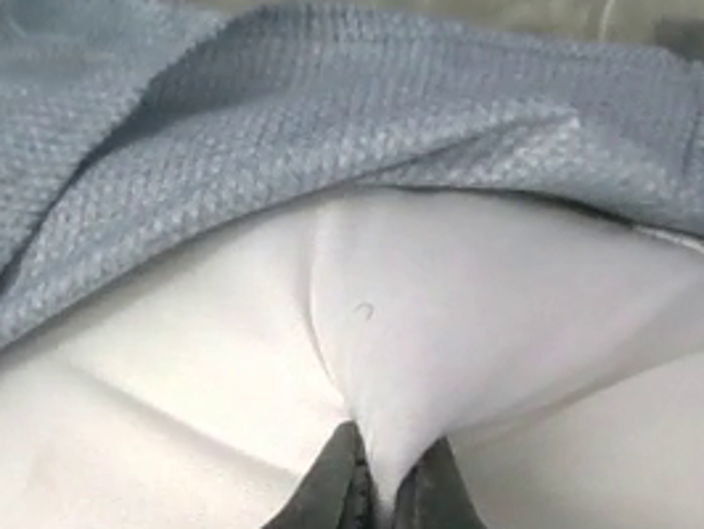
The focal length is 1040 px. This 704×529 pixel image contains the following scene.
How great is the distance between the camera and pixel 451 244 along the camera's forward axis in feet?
0.588

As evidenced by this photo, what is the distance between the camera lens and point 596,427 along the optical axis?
0.171 m

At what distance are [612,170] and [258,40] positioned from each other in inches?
3.01

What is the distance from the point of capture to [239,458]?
0.184 metres

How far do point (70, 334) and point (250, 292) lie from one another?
0.040 meters

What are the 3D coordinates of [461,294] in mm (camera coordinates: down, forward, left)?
(5, 171, -18)

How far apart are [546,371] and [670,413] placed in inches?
0.92

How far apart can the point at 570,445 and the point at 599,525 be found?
0.046ft

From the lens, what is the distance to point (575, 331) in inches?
6.75

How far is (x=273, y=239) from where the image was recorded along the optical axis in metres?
0.191

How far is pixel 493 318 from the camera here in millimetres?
169

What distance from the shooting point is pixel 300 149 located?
184 millimetres

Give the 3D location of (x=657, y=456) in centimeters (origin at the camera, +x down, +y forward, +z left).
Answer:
(3.2, 16.8, -5.1)

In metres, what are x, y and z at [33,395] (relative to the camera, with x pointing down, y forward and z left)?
(0.025, 0.203, 0.061)

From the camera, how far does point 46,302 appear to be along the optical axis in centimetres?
19.4

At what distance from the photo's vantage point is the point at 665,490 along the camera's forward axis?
0.165 meters

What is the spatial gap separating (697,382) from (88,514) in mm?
111
